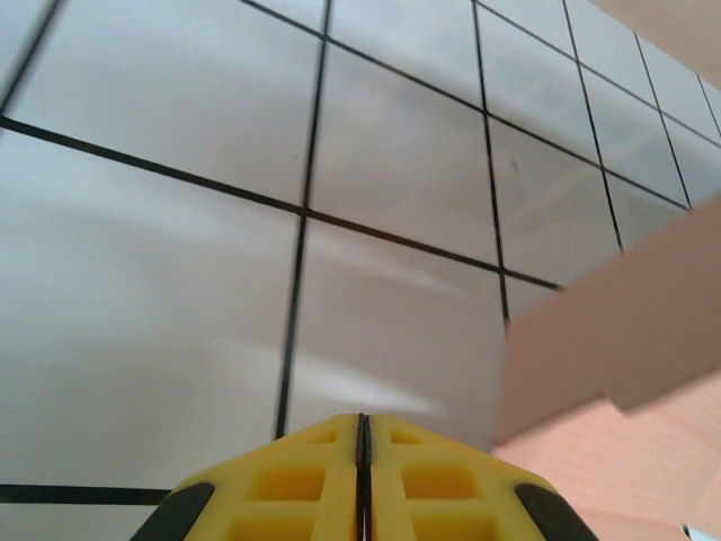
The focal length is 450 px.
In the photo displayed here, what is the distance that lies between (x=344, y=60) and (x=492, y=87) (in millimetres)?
102

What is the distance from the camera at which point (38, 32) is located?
15.0cm

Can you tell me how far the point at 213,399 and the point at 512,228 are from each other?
165mm

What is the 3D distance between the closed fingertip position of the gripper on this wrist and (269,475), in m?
0.028

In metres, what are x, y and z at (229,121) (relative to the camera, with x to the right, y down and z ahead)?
(-0.050, -0.059, 0.172)

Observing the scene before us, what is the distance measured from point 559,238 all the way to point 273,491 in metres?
0.217

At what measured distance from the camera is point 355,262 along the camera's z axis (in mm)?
175

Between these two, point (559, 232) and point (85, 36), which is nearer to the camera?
point (85, 36)

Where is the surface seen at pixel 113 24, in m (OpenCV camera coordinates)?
(-0.091, -0.092, 0.164)

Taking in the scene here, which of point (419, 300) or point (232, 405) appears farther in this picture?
point (419, 300)

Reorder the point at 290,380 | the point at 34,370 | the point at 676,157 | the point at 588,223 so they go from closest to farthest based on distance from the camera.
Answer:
the point at 34,370 < the point at 290,380 < the point at 588,223 < the point at 676,157

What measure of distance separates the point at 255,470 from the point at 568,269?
0.698 ft

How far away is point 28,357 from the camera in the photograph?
0.381 ft

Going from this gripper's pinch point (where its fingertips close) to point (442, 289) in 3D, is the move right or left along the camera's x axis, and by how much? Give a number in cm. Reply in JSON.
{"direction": "right", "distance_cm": 3.4}

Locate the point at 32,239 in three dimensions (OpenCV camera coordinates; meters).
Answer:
(-0.093, -0.010, 0.126)

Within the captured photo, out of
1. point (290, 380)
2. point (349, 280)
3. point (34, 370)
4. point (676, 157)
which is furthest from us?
point (676, 157)

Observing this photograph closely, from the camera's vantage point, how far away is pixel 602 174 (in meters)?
0.290

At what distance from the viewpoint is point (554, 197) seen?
0.254 metres

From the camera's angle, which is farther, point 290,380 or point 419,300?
point 419,300

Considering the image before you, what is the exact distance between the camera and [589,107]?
1.037ft

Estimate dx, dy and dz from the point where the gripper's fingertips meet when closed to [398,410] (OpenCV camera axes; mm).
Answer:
(13, 15, 66)

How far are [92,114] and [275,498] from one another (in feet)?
0.457

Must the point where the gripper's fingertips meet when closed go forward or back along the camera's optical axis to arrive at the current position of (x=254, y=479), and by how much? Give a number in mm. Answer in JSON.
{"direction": "back", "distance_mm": 27}

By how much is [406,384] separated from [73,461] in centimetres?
10.5

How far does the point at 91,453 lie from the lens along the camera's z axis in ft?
0.377

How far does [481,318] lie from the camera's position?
0.640ft

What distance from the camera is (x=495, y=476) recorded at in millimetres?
66
